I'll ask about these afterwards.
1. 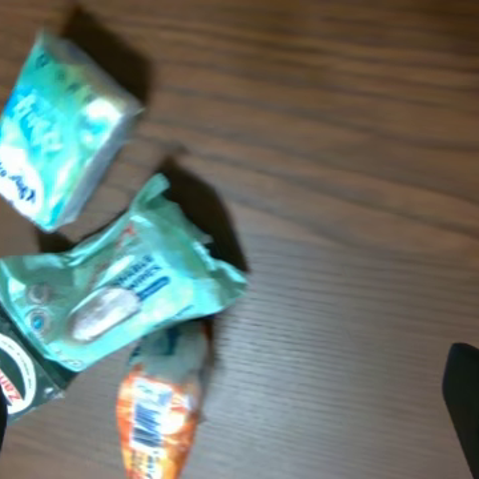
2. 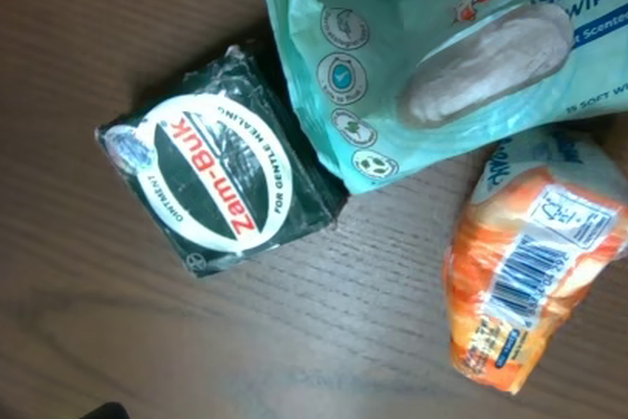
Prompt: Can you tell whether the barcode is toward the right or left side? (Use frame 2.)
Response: right

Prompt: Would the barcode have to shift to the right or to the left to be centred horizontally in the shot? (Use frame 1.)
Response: right

